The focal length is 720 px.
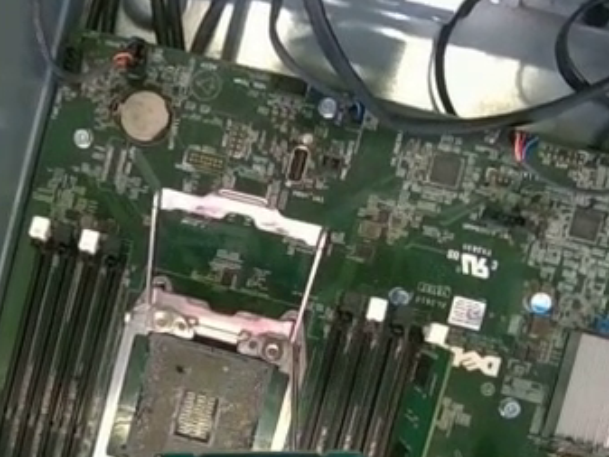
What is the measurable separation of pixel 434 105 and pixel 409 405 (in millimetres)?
123

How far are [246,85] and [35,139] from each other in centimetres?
8.9

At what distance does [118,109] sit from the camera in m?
0.287

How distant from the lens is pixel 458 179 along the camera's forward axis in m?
0.297

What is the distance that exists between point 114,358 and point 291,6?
16.6 centimetres

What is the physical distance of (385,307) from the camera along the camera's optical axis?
0.278 m

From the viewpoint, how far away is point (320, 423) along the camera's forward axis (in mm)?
288

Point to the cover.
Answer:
(201, 205)

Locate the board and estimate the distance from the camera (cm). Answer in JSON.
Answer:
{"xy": [458, 214], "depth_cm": 29.6}

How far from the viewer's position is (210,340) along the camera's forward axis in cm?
28.5

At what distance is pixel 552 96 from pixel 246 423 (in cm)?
18.4

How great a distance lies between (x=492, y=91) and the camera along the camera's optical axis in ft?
1.022

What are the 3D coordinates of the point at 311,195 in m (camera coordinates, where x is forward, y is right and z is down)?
(0.294, 0.002, -0.013)

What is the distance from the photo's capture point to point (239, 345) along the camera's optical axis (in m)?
0.286

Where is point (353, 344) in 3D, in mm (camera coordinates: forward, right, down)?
(288, 19, 46)

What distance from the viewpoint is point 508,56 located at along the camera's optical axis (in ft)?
1.026
